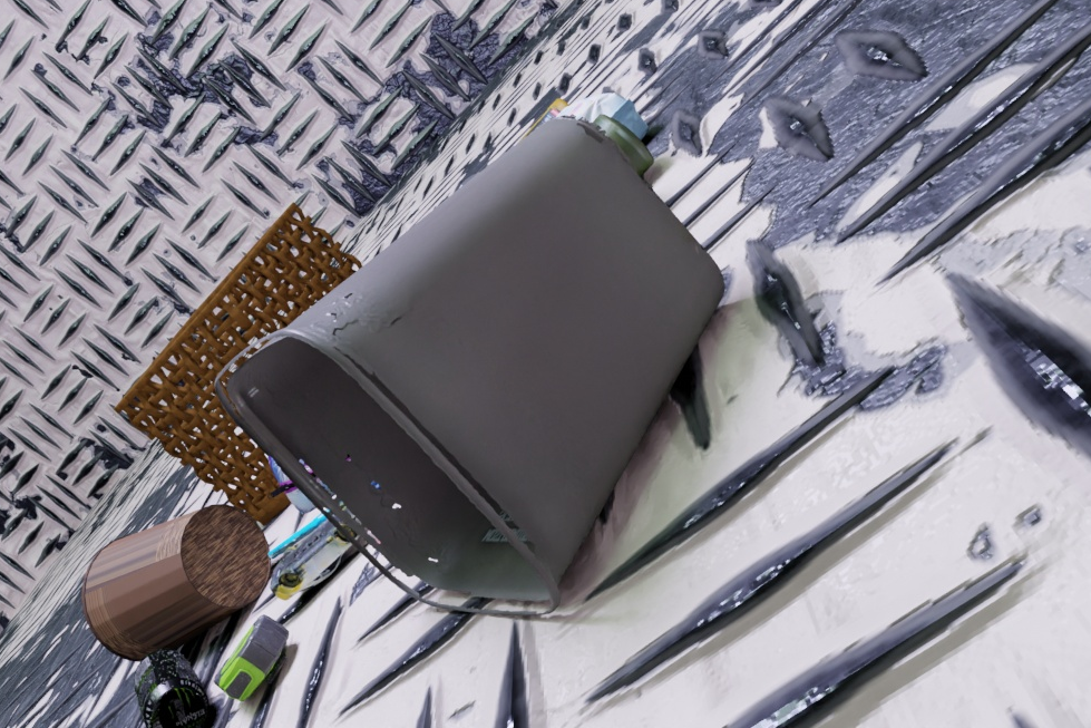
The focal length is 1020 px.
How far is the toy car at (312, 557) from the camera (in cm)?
84.5
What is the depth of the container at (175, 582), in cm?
101.7
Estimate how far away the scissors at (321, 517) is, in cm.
89.0
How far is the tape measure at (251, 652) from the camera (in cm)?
77.9
